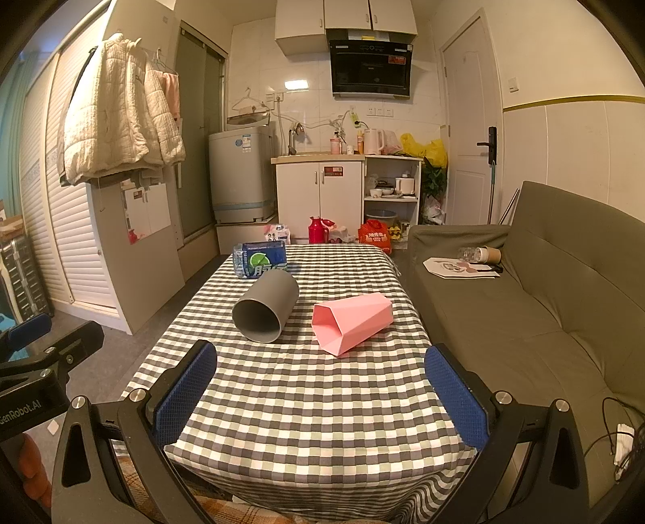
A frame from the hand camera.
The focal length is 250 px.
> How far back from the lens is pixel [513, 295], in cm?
77
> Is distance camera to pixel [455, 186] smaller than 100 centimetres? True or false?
False.
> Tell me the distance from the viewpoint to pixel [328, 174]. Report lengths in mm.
1893
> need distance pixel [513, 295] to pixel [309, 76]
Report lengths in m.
2.44
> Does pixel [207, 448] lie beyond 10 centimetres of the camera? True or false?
True.
